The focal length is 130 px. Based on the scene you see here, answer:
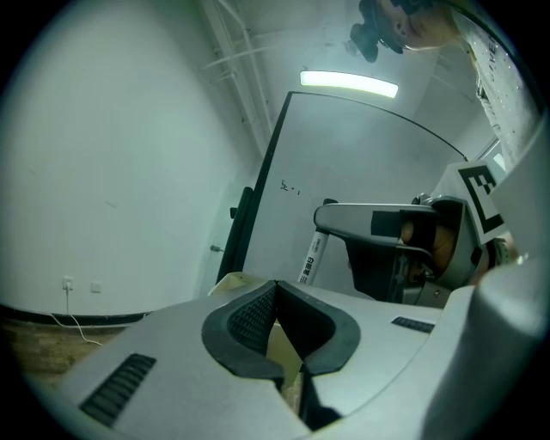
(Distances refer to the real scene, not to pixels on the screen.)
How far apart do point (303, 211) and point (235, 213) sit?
133 mm

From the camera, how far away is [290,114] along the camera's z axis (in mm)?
376

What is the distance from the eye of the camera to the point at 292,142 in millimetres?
321

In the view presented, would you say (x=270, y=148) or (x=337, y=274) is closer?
(x=337, y=274)

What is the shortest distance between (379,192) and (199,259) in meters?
2.07

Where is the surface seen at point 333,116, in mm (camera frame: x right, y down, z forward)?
(208, -367, 368)

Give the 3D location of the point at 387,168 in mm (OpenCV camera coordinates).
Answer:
(307, -139, 278)

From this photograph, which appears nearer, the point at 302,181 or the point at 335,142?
the point at 302,181

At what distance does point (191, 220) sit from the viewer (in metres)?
1.49

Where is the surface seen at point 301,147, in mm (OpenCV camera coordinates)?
(68, -189, 312)

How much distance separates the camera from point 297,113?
380mm

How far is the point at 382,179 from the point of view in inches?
10.52

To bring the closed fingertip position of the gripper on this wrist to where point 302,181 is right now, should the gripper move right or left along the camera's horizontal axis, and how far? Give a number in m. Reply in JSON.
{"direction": "right", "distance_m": 0.050}

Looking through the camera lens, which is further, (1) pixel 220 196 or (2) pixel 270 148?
(1) pixel 220 196

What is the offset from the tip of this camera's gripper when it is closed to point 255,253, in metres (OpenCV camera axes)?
(-0.044, 0.010, 0.119)

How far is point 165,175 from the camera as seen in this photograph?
1054mm

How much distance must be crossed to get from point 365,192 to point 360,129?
269 millimetres

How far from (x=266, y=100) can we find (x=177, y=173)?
2013 mm

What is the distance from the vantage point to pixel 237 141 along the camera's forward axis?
2195 mm

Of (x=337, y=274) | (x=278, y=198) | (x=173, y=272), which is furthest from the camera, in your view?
(x=173, y=272)

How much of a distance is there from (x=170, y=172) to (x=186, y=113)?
2.412ft

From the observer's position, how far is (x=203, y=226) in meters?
1.71

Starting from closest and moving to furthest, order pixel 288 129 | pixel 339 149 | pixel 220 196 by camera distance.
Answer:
pixel 339 149, pixel 288 129, pixel 220 196

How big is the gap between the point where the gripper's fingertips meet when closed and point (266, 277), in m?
0.12

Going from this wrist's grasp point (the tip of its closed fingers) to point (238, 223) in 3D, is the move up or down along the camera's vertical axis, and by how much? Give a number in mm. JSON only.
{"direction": "up", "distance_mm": 45}

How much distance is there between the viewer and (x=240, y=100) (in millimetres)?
1790

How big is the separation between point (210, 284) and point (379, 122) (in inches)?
101.17
